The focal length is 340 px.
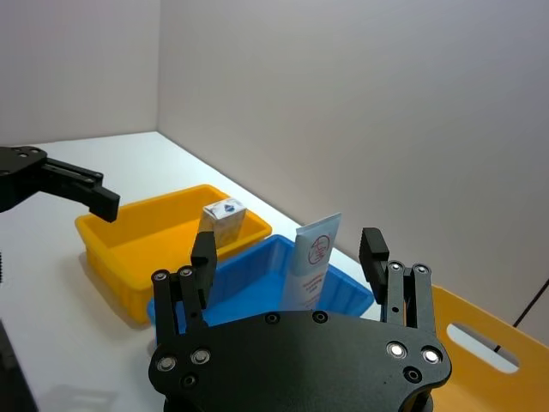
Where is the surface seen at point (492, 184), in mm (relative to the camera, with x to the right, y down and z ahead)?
(288, -25, 444)

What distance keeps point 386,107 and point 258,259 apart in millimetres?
302

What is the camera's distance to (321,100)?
589 millimetres

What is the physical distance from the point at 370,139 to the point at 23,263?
1.814 ft

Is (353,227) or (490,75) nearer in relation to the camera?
(490,75)

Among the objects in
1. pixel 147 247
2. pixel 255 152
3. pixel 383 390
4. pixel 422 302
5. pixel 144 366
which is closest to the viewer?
pixel 383 390

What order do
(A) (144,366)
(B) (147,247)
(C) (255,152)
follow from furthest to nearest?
1. (C) (255,152)
2. (B) (147,247)
3. (A) (144,366)

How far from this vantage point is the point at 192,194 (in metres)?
0.60

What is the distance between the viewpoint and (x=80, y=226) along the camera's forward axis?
468 millimetres

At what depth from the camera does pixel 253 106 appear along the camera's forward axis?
2.317 feet

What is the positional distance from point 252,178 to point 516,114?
1.682 ft

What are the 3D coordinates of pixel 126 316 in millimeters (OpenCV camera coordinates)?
(-194, 146, 434)

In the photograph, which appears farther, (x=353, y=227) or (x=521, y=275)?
(x=353, y=227)

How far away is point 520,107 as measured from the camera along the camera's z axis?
1.316 ft

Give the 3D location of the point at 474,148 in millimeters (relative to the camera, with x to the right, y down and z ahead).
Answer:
(266, -74, 447)

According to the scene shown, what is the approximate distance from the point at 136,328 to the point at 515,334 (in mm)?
426

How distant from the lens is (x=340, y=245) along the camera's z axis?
2.131ft

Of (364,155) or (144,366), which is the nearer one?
(144,366)

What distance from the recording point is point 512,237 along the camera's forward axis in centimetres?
44.3

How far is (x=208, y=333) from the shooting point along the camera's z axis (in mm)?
113

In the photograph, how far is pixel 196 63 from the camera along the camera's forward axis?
2.627ft

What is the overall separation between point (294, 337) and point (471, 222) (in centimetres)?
45.2

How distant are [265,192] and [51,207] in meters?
0.41
